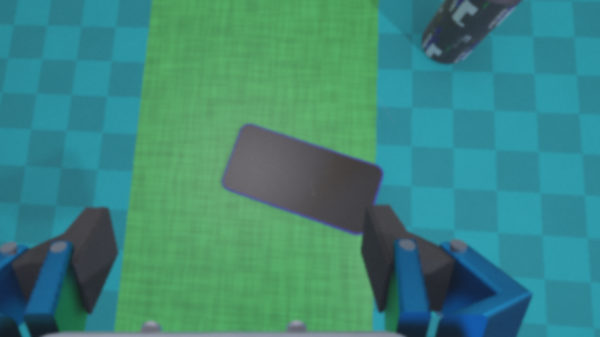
Prompt: Can you see if the can is left of the fingertips?
Response: no

Prompt: Still short of the can after the jaws advance 50 cm straight ahead?
Response: no

Prompt: For alignment with the phone, what lateral step should the arm take?
Response: right 5.2 cm

Prompt: Side of the surface at (520, 185) with respect to the end effector: left or right?
Response: right

Prompt: What is the projected distance from the fingertips to the phone along the approach direction?
Response: 26.1 cm

Prompt: Should the TCP slide left or right to align with the surface at (46, 235)?
Response: left

